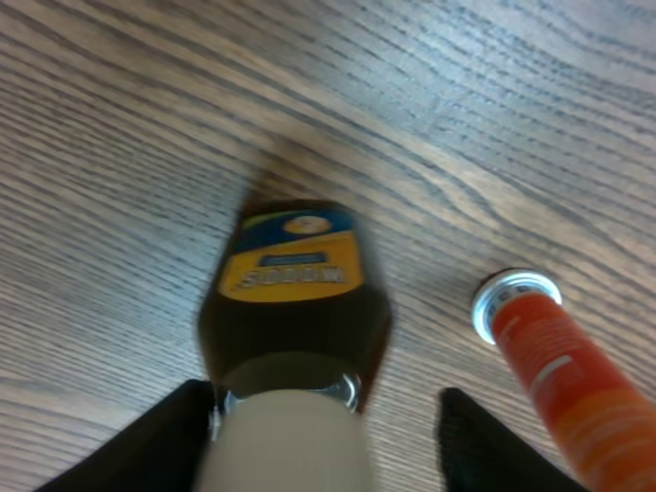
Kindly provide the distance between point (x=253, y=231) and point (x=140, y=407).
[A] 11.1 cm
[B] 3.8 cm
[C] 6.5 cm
[A] 11.1 cm
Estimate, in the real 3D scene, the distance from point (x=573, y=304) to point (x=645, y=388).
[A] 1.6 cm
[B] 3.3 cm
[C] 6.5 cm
[C] 6.5 cm
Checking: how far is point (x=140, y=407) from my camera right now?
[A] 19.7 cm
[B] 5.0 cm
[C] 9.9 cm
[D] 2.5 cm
[A] 19.7 cm
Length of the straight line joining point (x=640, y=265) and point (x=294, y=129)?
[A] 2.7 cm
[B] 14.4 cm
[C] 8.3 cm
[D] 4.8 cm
[B] 14.4 cm
